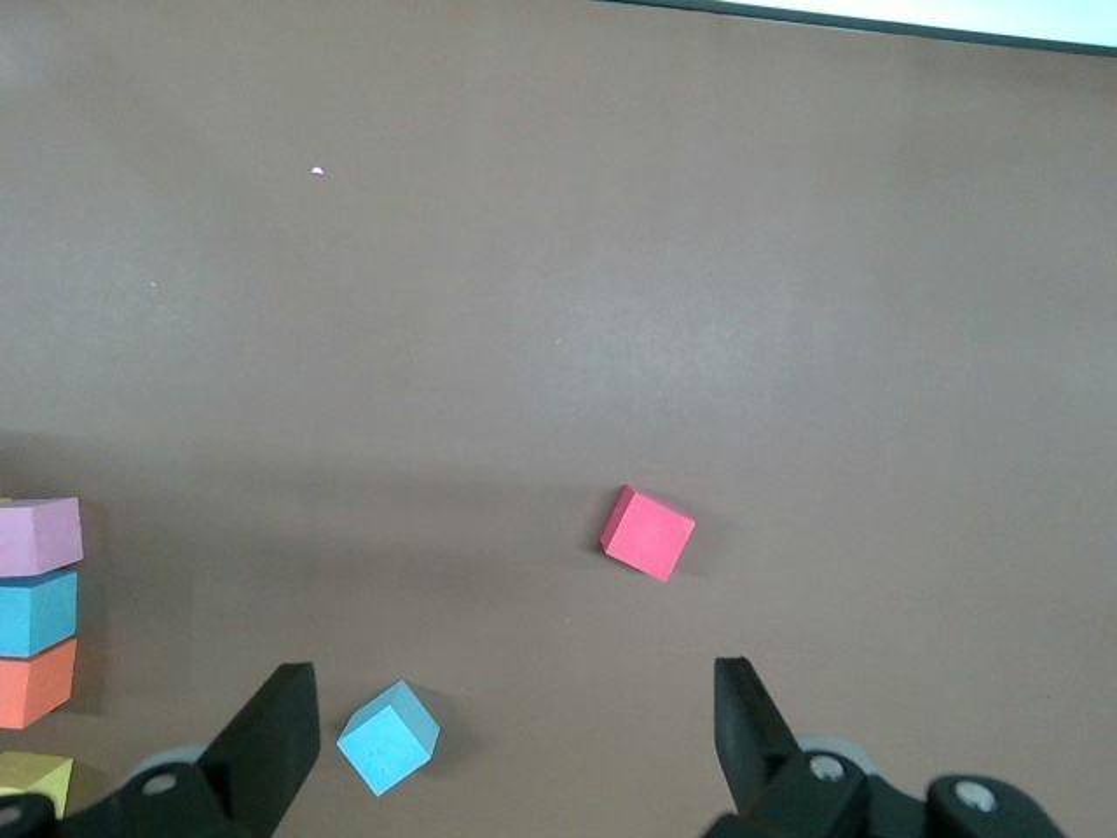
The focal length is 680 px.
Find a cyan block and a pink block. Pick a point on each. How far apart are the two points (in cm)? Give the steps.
Cyan block: pixel (390, 737), depth ~ 58.3 cm
Pink block: pixel (646, 533), depth ~ 58.2 cm
Gap in the image plane ~ 28.5 cm
Depth gap = 58.3 - 58.2 = 0.1 cm
Distance = sqrt(gap in the image plane**2 + depth gap**2) = sqrt(28.5**2 + 0.1**2) = 28.5 cm
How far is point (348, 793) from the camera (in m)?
0.65
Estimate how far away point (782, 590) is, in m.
0.65
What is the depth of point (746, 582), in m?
0.65
